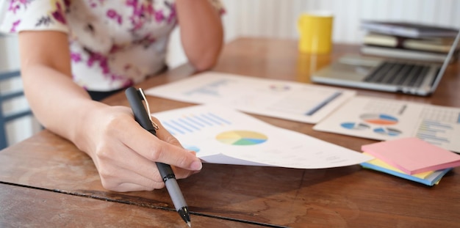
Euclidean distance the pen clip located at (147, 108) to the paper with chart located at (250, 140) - 5.5 in
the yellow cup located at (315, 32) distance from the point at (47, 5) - 23.4 in
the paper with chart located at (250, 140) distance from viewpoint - 31.6 in
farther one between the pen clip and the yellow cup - the yellow cup
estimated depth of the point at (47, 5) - 37.7 in
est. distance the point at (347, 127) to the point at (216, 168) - 7.9 in
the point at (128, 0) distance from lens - 45.4 in
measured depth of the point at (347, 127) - 34.3 in
